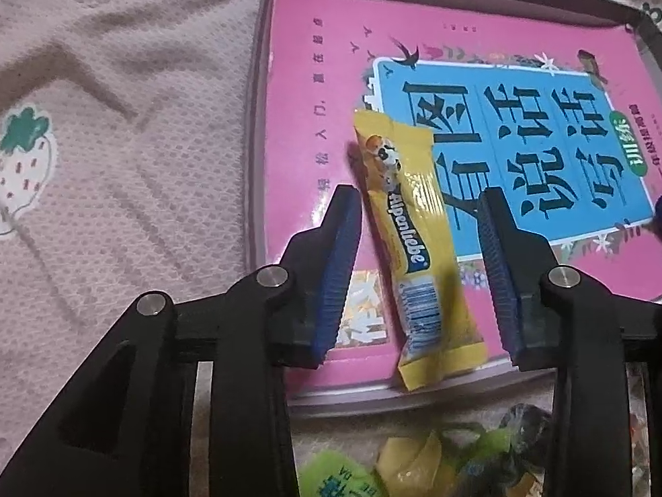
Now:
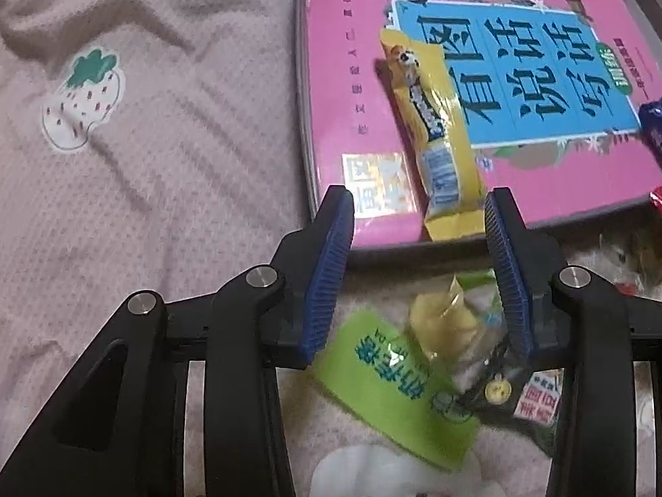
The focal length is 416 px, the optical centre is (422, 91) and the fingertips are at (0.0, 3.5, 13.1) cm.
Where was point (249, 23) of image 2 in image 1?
[197, 88]
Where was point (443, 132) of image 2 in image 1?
[426, 262]
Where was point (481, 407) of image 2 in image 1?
out of view
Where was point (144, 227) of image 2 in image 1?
[77, 341]
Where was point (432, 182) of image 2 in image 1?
[410, 321]
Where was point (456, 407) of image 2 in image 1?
out of view
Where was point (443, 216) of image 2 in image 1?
[421, 359]
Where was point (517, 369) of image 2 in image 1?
out of view
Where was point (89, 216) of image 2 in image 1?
[21, 317]
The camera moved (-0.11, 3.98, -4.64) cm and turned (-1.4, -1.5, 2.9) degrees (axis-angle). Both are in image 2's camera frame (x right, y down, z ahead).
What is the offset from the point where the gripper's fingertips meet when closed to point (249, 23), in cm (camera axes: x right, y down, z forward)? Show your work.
Match in image 1: (197, 88)
Lens distortion: too large to triangulate
Estimated depth: about 23.1 cm
Right of the camera: about -10.4 cm
Down from the camera: about -4.1 cm
Offset = (right, down, depth) - fingertips = (-10.4, -4.1, 23.1) - (0.0, 3.5, 13.1) = (-10.4, -7.6, 10.0) cm
If I closed now, would that point be between the fingertips? no
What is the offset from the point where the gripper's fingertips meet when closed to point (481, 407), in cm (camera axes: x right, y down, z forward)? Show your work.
Match in image 1: out of view, so can't triangulate
Estimated depth: about 13.2 cm
Right of the camera: about 2.4 cm
Down from the camera: about 12.8 cm
Offset = (right, down, depth) - fingertips = (2.4, 12.8, 13.2) - (0.0, 3.5, 13.1) = (2.4, 9.3, 0.1) cm
If I closed now, would that point be between the fingertips? no
